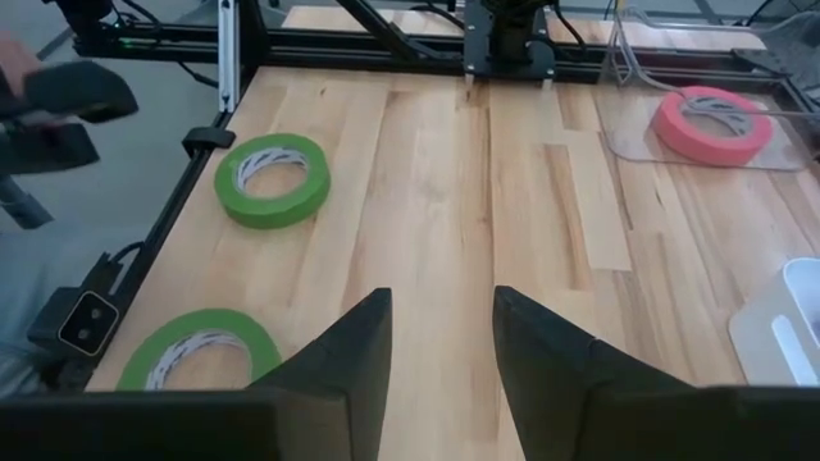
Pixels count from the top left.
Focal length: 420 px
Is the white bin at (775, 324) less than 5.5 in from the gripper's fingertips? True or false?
false
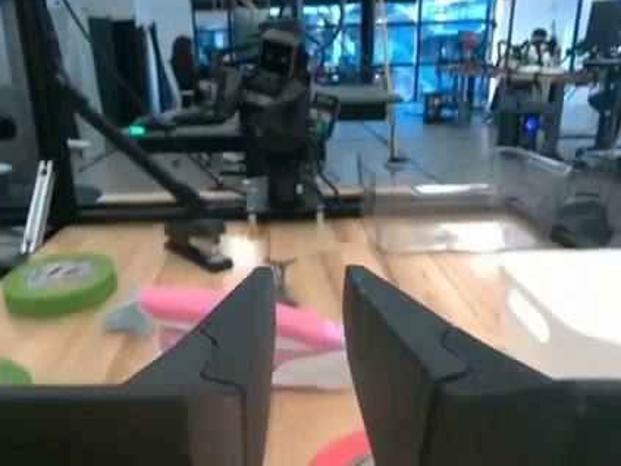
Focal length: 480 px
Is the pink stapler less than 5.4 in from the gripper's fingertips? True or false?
false
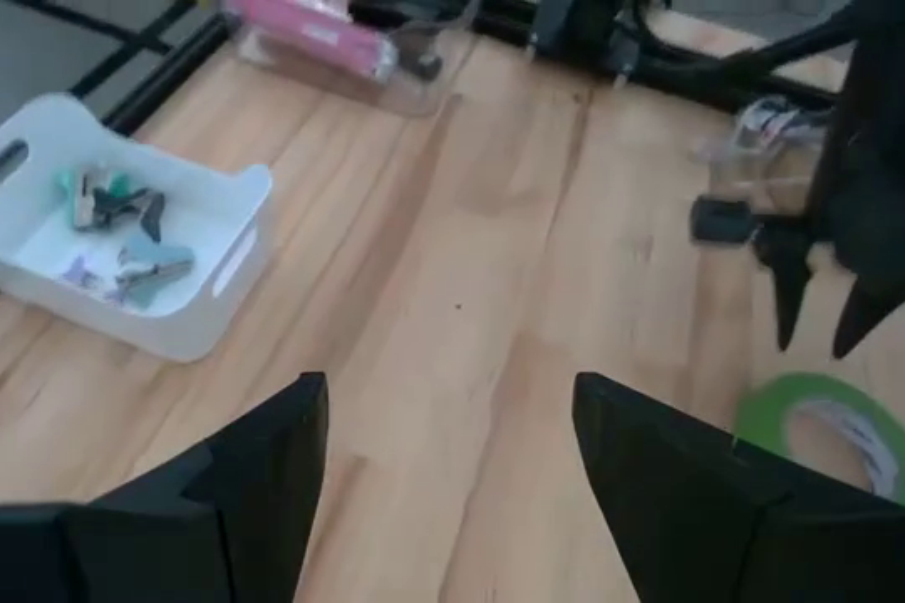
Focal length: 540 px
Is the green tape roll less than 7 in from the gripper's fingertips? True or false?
false
